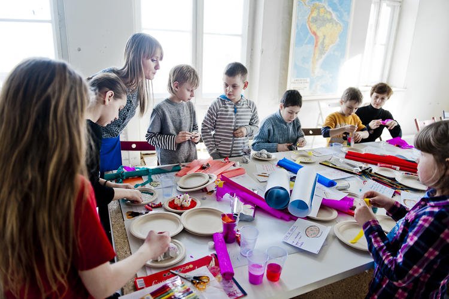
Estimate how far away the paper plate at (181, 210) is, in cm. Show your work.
Endpoints: (162, 205), (200, 204)
Real span ≈ 17.2 cm
Span in pixels = √((200 − 162)² + (205 − 204)²) = 38 px
Focal length ≈ 290 px
Distance from the camera = focal length × real span ÷ span in pixels = 290 × 17.2 ÷ 38 = 131.3 cm
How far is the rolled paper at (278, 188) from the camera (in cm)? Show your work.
Endpoints: (282, 168), (275, 208)
Real span ≈ 17.9 cm
Span in pixels = √((282 − 275)² + (208 − 168)²) = 41 px
Distance from the camera = focal length × real span ÷ span in pixels = 290 × 17.9 ÷ 41 = 126.6 cm
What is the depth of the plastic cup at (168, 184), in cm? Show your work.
Endpoints: (167, 174), (169, 197)
Real span ≈ 12.9 cm
Span in pixels = √((169 − 167)² + (197 − 174)²) = 23 px
Distance from the camera = focal length × real span ÷ span in pixels = 290 × 12.9 ÷ 23 = 162.7 cm
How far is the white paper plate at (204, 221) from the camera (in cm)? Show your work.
Endpoints: (181, 221), (222, 221)
Real span ≈ 17.2 cm
Span in pixels = 222 − 181 = 41 px
Distance from the camera = focal length × real span ÷ span in pixels = 290 × 17.2 ÷ 41 = 121.7 cm
